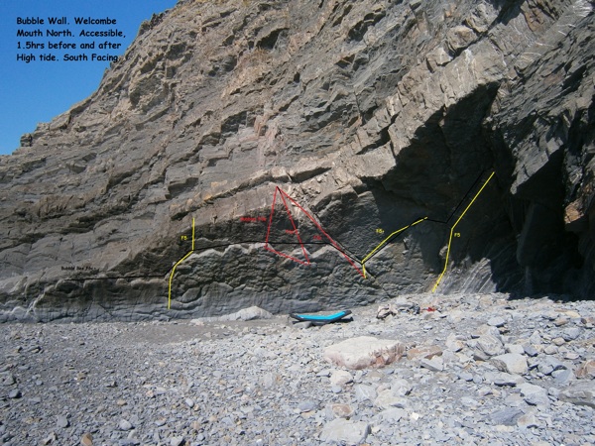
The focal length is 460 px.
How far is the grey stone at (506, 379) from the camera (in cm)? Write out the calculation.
Opposite edges: (483, 377), (524, 381)
True span ≈ 40.2 cm
Span in pixels = √((524 − 483)² + (381 − 377)²) = 41 px
Depth = focal length × true span / span in pixels = 460 × 40.2 / 41 = 451.0 cm
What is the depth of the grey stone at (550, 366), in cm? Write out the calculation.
Opposite edges: (537, 370), (562, 362)
True span ≈ 25.5 cm
Span in pixels = √((562 − 537)² + (370 − 362)²) = 26 px
Depth = focal length × true span / span in pixels = 460 × 25.5 / 26 = 451.2 cm
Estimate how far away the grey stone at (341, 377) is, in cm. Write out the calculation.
Opposite edges: (329, 377), (353, 377)
True span ≈ 26.9 cm
Span in pixels = 353 − 329 = 24 px
Depth = focal length × true span / span in pixels = 460 × 26.9 / 24 = 515.6 cm
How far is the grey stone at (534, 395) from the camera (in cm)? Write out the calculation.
Opposite edges: (519, 392), (549, 399)
True span ≈ 27.5 cm
Span in pixels = √((549 − 519)² + (399 − 392)²) = 31 px
Depth = focal length × true span / span in pixels = 460 × 27.5 / 31 = 408.1 cm
